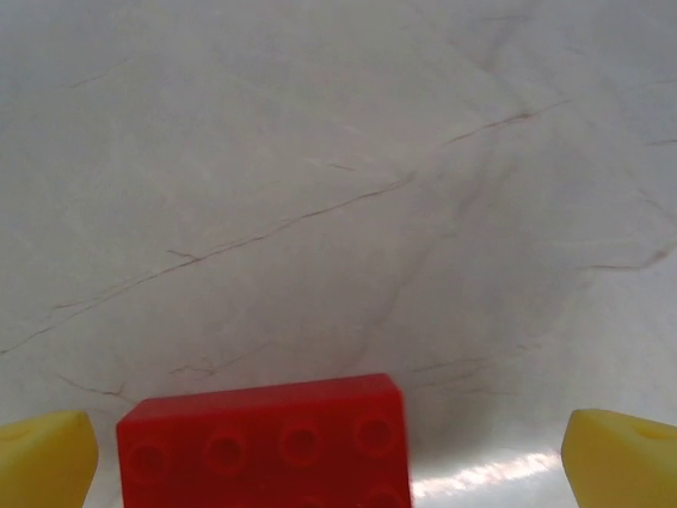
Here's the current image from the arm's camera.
1. Estimate the depth separation of pixel (x=599, y=398) relative to pixel (x=72, y=487). (Unit: cm)
4.4 cm
2. How far back from the lens is the pale table near (x=332, y=150)? (Unit: cm)
12.3 cm
3. So how far away from us is pixel (x=210, y=355) in this picture? (Unit: cm)
11.9 cm
